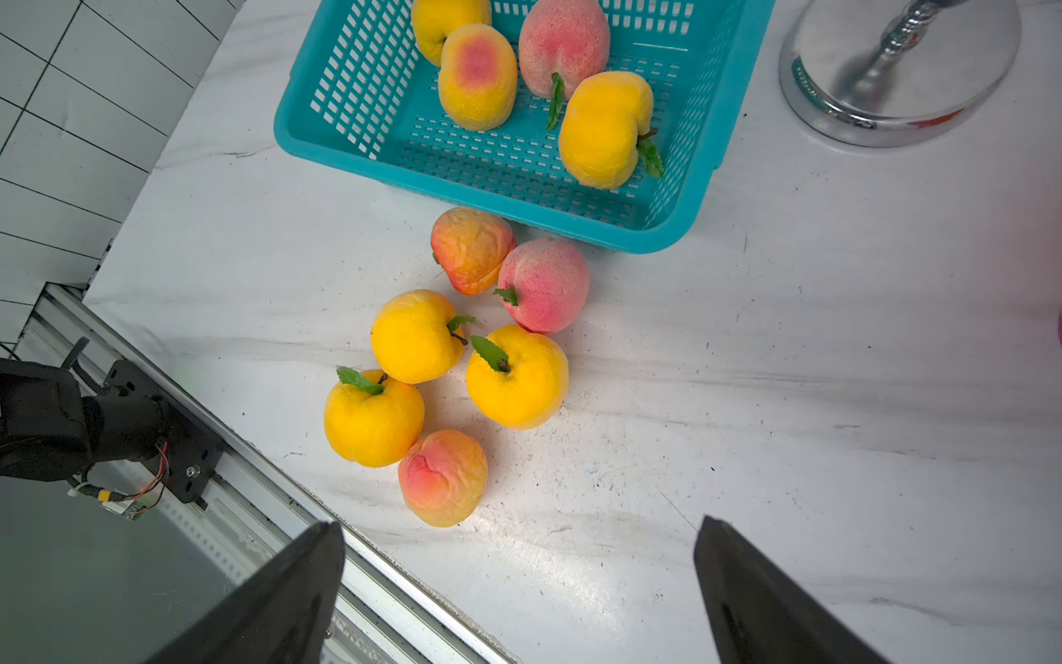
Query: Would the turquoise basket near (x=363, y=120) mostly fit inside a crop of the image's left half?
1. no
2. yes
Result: 2
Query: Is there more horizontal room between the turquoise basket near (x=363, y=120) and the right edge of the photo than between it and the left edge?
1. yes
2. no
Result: 1
